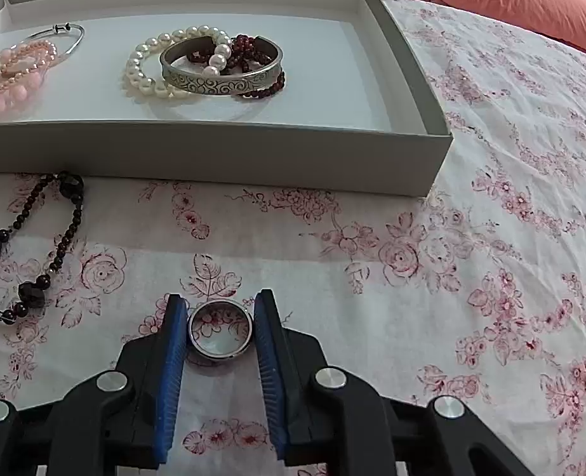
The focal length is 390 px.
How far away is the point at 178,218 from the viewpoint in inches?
5.86

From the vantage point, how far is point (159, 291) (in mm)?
131

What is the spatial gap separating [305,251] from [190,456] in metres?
0.08

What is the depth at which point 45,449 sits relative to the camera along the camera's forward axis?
58 millimetres

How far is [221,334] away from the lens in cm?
12.4

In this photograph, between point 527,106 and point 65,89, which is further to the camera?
point 527,106

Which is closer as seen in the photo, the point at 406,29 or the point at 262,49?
the point at 262,49

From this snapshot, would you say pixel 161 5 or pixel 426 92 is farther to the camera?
pixel 161 5

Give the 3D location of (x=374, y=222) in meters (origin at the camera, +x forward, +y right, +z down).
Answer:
(0.158, 0.033, -0.006)

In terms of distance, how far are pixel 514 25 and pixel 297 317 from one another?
3.853 ft

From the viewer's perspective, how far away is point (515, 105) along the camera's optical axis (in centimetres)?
22.9

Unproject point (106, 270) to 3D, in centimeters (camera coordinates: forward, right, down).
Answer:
(13.2, -6.8, 1.3)

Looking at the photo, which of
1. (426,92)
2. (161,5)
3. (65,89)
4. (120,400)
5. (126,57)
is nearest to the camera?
(120,400)

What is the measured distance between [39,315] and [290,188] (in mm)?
111

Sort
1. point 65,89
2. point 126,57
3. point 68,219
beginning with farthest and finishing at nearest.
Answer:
1. point 126,57
2. point 65,89
3. point 68,219

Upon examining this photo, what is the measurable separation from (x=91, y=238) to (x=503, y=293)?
16.7 cm

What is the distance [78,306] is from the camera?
12.2 centimetres

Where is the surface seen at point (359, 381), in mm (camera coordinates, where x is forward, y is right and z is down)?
(80, 15, 31)

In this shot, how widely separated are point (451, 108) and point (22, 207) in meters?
0.23

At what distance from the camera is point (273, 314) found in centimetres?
10.7

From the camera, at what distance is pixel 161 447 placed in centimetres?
6.5

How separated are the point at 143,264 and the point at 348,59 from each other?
0.18 meters

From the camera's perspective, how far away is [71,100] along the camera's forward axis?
0.19m
